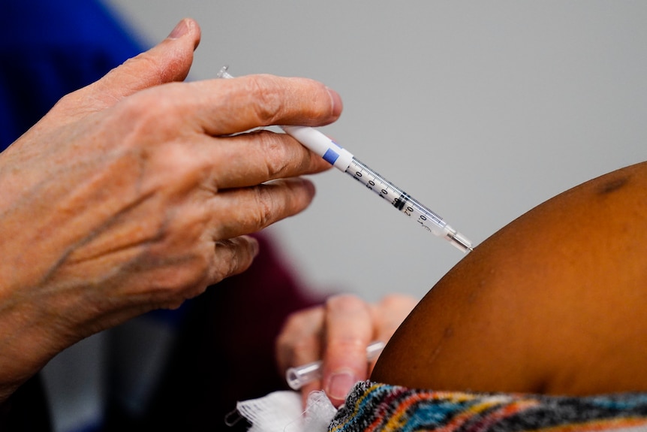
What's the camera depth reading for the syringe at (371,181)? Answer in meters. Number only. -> 0.280
